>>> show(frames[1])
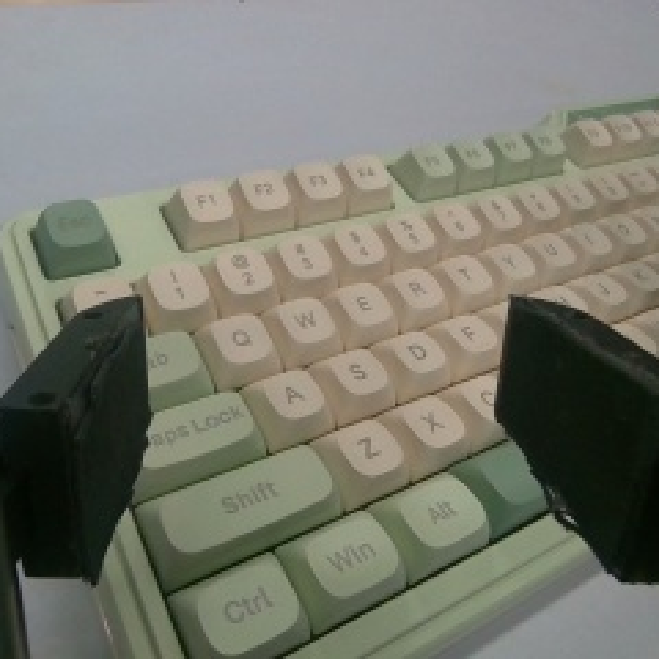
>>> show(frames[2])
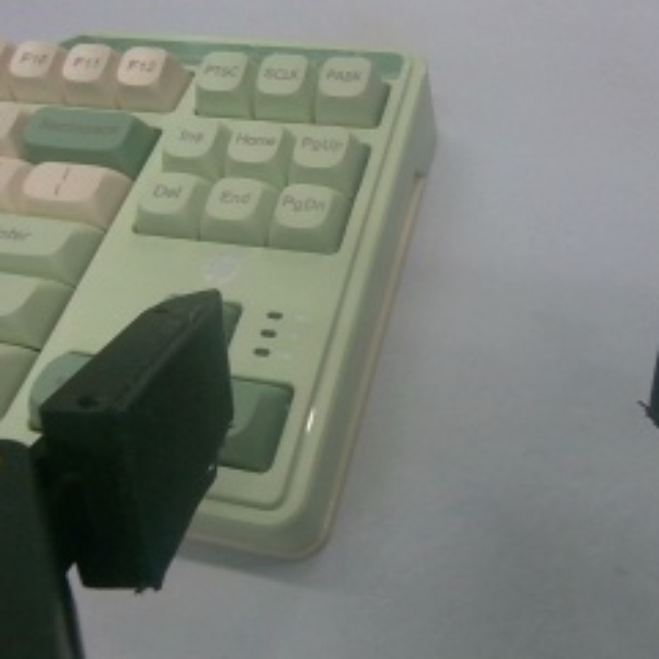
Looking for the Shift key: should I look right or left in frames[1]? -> left
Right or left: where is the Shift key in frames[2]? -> left
